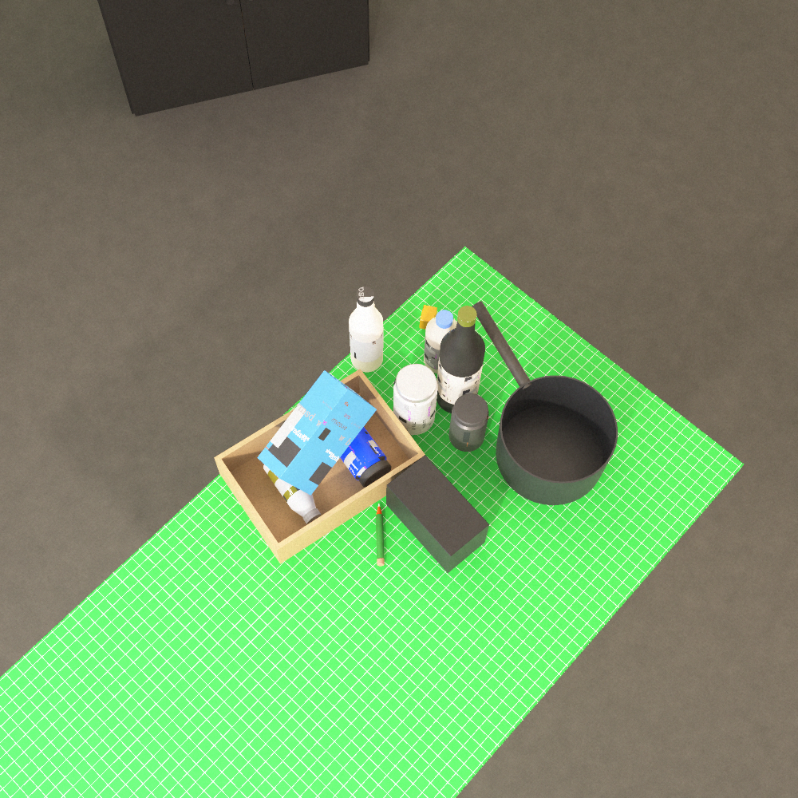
Input: In the actual world, the bottle at 460,360 is how far from the spot at 578,424? Roughly is fine.
Output: about 0.3 m
Input: So how far away from us is the spot at 578,424 in this picture? Roughly is fine.
Output: about 2.1 m
Input: The spot at 280,404 vs the block at 427,315: is the first one nearer the camera?
Output: nope
Input: Can you tell how far the marker at 380,537 is from the camera? Roughly is fine.
Output: about 2.0 m
Input: closest to cam between the spot at 337,512 and the spot at 529,239?
Output: the spot at 337,512
Input: Distance of the spot at 388,452 from camera < 0.82 m?
Output: nope
